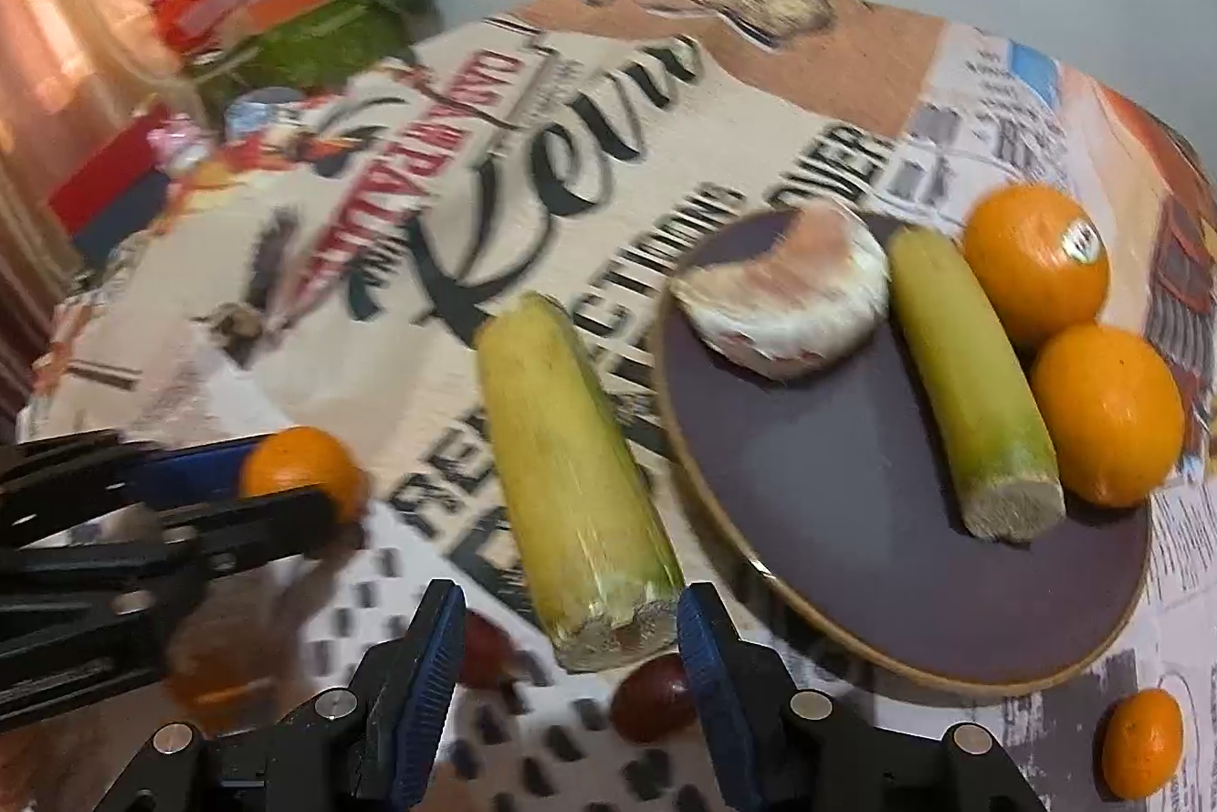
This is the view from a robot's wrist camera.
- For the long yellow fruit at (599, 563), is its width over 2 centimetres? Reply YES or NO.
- YES
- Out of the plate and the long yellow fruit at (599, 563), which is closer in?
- the long yellow fruit
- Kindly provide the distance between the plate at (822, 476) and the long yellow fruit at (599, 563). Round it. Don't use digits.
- eight centimetres
